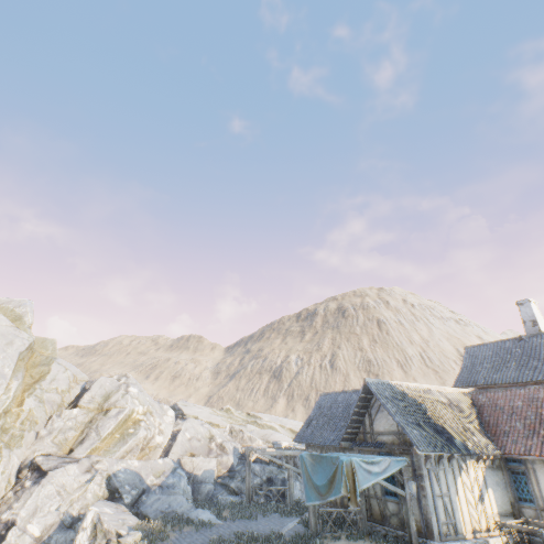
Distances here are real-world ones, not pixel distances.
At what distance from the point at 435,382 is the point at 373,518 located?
68.5 m

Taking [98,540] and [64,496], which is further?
[64,496]

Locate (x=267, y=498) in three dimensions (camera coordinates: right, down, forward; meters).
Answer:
(-0.53, 14.04, 23.62)

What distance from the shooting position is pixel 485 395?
21483 millimetres

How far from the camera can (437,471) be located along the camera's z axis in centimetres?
1645

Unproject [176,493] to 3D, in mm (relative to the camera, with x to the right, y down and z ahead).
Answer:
(-5338, 11929, 19937)

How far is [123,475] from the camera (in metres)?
19.9

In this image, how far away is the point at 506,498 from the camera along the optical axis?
59.1 ft

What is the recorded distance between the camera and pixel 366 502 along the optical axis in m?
18.3

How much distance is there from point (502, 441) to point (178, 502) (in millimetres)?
16054

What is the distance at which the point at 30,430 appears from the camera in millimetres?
20916

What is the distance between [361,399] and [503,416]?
23.2ft

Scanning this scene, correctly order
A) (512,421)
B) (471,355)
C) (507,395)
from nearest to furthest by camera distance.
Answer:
(512,421) → (507,395) → (471,355)

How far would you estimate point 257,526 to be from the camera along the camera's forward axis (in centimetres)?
1763

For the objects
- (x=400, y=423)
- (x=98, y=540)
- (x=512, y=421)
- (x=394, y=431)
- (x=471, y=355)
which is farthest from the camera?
(x=471, y=355)

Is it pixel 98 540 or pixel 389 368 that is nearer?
pixel 98 540

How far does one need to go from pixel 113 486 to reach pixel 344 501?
40.0 feet

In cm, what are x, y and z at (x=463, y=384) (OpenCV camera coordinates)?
(1259, 738, 2586)

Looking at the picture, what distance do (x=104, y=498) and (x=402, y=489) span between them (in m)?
14.5

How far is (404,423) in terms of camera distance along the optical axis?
17093 mm

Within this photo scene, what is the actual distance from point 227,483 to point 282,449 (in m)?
5.40

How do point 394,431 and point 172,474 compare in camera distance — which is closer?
point 394,431

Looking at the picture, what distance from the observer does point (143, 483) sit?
781 inches
